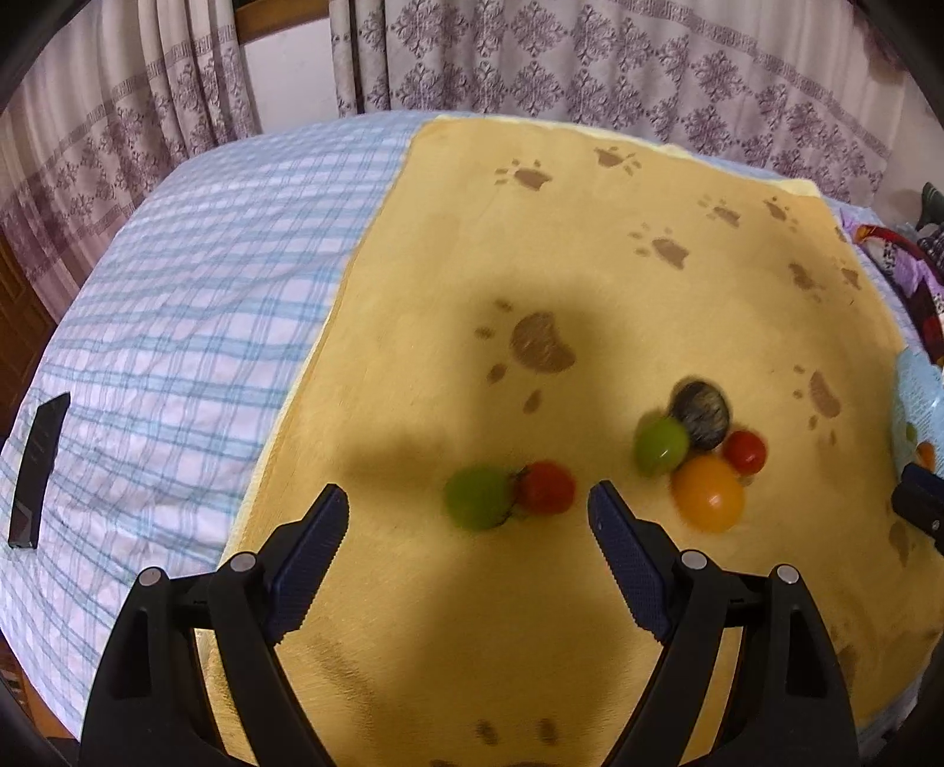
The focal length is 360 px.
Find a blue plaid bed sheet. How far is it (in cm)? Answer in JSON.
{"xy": [177, 284], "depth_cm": 25.2}
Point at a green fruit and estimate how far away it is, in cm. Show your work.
Position in the image: (478, 497)
Edge pixels: (443, 495), (513, 500)
Size in the image = sqrt((513 - 443)^2 + (500 - 495)^2) = 70 px
True size: about 3.0 cm
Depth = focal length * true size / size in the image = 360 * 3.0 / 70 = 15.4 cm
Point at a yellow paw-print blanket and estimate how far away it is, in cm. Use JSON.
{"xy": [590, 266], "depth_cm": 24.8}
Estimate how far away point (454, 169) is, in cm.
33.0
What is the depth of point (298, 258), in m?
0.270
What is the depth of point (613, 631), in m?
0.127
